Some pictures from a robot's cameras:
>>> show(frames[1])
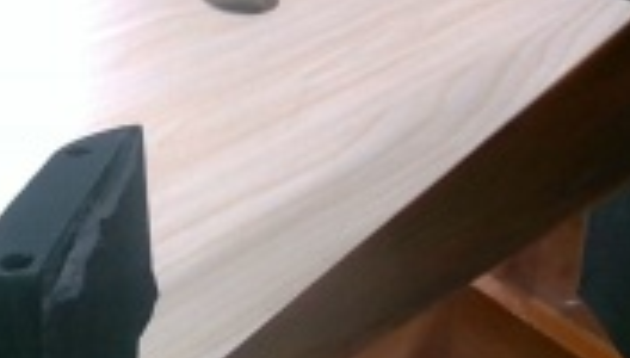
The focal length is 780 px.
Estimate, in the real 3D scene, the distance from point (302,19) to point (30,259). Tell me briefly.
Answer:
~0.424 m
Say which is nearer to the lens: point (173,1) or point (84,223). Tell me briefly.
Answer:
Pretty sure it's point (84,223).
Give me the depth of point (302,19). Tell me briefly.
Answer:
Somewhere near 0.477 m.
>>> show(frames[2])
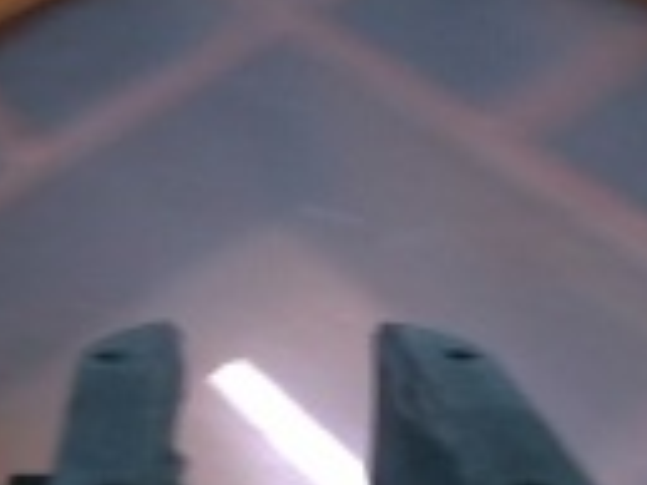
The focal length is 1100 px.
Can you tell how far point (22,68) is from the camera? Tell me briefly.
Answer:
The depth is 0.324 m.
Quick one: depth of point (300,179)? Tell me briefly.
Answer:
Maybe 0.273 m.
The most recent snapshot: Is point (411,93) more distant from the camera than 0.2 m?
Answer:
yes
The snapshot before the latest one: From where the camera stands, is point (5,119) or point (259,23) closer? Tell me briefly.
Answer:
Point (5,119) is in front.
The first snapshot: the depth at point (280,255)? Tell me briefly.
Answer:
It's 0.317 m away.
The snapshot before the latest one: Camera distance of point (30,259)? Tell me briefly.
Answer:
That's 0.066 m.
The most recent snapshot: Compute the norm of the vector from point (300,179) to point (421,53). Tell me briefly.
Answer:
Close to 0.053 m.
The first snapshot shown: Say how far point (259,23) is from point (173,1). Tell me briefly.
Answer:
Close to 0.056 m.
